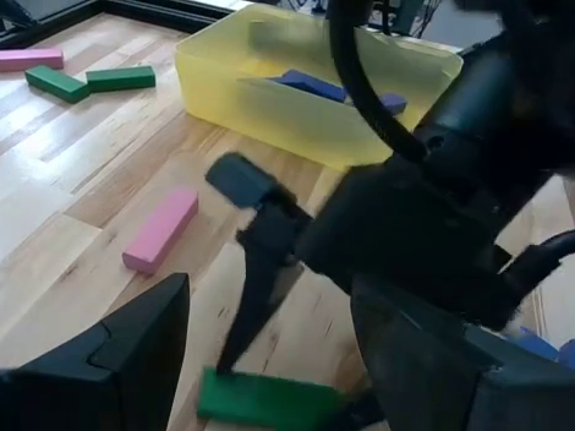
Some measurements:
Query: Is the left half of the image free of the green block at pixel (47, 78)?
a. yes
b. no
Result: b.
Query: Going by the picture, should the green block at pixel (47, 78) be shifted right or left to make it more off-centre?
a. left
b. right
Result: a.
Query: Would the camera flash's light be stronger by the time it reached the green block at pixel (47, 78) than at the pink block at pixel (151, 246)?
a. no
b. yes
Result: a.
Query: With only the camera's flash as light, would the pink block at pixel (151, 246) receive more flash light than the green block at pixel (47, 78)?
a. yes
b. no
Result: a.
